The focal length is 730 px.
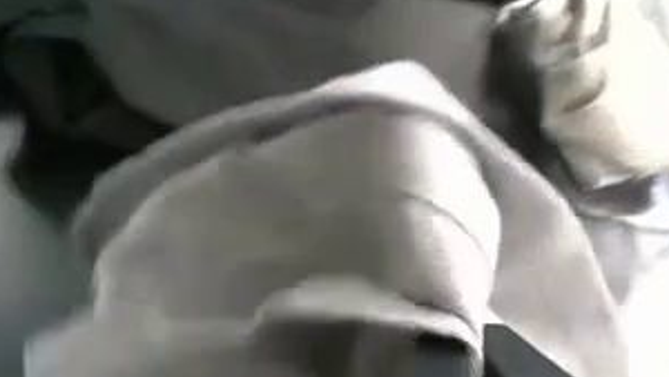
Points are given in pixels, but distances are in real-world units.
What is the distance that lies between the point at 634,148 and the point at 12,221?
38.1cm

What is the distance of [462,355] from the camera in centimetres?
9.1

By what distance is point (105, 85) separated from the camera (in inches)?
14.16

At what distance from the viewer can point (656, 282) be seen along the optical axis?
19.01 inches

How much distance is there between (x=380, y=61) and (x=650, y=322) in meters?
0.257

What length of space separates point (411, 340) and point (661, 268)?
1.497 feet

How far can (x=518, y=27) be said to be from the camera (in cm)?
58.1

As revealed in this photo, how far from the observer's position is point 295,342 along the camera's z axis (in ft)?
0.373

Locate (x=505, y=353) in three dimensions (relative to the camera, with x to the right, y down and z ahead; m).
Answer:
(0.022, 0.021, 0.090)

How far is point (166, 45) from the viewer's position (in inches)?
15.52

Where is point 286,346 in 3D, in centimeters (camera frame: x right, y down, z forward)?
(-0.7, 2.5, 11.5)

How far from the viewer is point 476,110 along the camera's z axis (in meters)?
0.526

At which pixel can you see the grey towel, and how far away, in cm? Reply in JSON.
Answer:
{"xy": [415, 297], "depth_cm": 10.8}

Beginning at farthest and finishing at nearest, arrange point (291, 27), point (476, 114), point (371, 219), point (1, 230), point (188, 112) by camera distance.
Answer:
1. point (476, 114)
2. point (291, 27)
3. point (188, 112)
4. point (1, 230)
5. point (371, 219)

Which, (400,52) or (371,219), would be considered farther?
(400,52)

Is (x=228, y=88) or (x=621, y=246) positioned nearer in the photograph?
(x=228, y=88)

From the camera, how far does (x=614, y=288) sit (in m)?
0.464

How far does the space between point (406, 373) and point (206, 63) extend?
0.342 m
